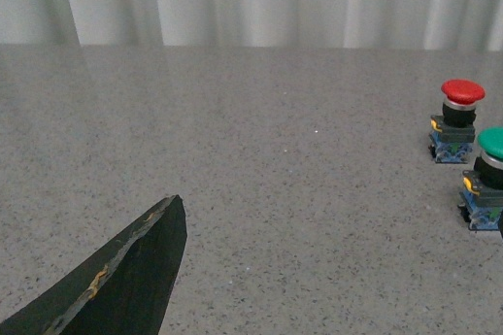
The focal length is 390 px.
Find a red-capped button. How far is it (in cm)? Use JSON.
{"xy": [460, 90], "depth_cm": 35.1}
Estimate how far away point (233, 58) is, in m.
0.644
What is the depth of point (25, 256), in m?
0.274
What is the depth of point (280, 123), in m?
0.448
